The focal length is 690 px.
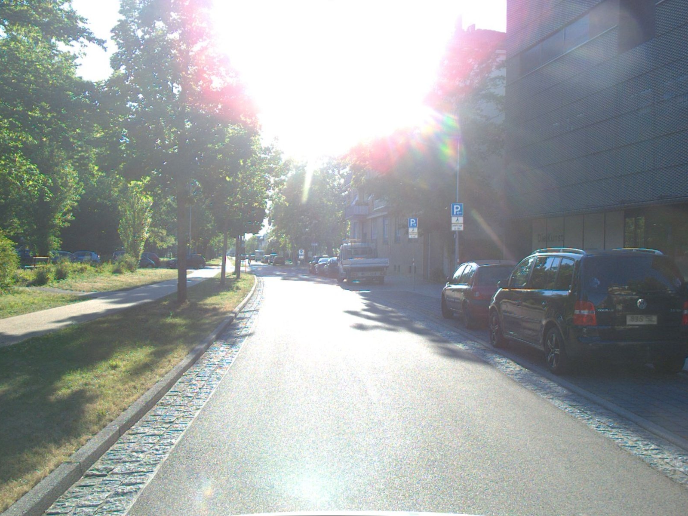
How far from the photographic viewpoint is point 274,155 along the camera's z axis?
27797 millimetres

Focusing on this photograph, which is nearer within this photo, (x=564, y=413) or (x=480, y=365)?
(x=564, y=413)

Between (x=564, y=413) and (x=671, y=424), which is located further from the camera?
(x=564, y=413)

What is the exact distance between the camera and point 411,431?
22.4 ft

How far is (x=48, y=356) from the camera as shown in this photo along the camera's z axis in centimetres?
1041

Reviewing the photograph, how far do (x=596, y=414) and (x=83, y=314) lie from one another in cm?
1321

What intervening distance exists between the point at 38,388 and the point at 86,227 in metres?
65.9

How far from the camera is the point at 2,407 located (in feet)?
23.7

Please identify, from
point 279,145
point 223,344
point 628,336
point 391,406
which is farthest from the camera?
point 279,145

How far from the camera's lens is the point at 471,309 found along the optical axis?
14864mm

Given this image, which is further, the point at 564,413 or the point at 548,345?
the point at 548,345

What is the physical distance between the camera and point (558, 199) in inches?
1208

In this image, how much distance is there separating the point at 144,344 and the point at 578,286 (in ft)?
24.1

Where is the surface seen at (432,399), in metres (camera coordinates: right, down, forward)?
(1.05, 1.60, 8.29)

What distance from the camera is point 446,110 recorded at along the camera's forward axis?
4366 centimetres

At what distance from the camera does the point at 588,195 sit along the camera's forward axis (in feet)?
93.6

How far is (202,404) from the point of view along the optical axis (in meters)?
8.00

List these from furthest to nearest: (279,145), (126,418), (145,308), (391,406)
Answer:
(279,145) → (145,308) → (391,406) → (126,418)

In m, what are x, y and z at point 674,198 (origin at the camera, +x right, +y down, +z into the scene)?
(10.32, -1.79, 21.93)

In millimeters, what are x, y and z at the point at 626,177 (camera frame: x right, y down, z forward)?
(10464, -2857, 25977)

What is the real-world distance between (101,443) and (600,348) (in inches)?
241

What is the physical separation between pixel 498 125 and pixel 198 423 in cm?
3686

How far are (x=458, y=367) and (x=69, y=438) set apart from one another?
5948 mm
